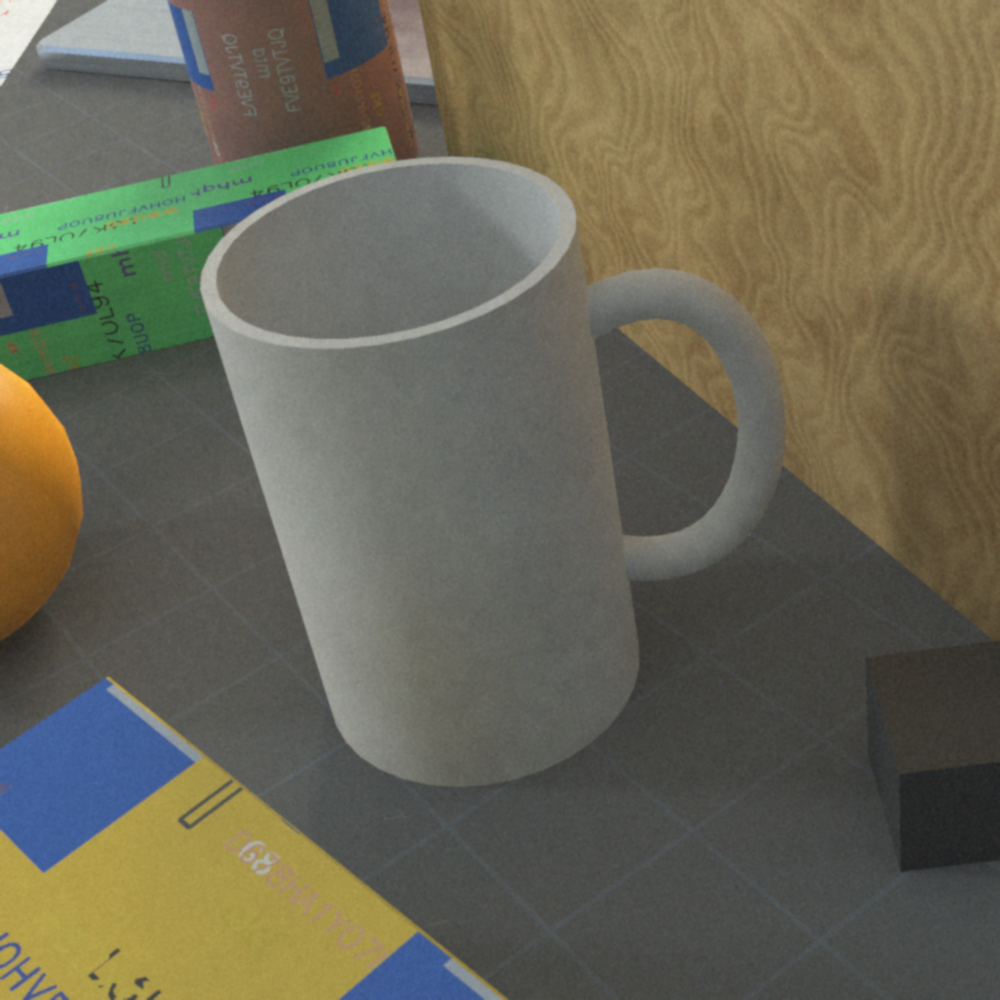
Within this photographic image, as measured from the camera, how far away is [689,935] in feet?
0.99

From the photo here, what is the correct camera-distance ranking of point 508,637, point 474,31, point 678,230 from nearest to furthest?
1. point 508,637
2. point 678,230
3. point 474,31

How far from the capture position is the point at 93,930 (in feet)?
0.77

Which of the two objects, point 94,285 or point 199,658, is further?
point 94,285

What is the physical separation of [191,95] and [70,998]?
1.710 ft

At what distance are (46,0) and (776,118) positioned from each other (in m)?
0.58

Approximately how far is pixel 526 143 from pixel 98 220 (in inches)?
5.45

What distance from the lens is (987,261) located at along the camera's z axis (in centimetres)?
30.0

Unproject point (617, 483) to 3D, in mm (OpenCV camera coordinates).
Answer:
(31, -4, 419)

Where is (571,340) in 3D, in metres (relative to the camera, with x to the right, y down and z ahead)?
(0.013, -0.030, 0.298)

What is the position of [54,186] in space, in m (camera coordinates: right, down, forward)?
(-0.175, -0.123, 0.629)

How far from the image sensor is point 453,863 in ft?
1.07

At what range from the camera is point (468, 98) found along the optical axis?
1.702ft

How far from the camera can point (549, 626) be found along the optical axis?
0.32 metres

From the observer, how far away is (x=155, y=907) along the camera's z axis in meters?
0.24

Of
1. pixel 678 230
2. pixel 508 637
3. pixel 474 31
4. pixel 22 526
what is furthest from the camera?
pixel 474 31

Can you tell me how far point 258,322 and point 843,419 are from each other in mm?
139

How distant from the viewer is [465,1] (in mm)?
488

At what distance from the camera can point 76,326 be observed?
0.50 metres

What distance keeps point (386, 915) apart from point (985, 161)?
170 millimetres

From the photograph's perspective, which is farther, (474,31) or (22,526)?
(474,31)

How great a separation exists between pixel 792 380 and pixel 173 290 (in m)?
0.21
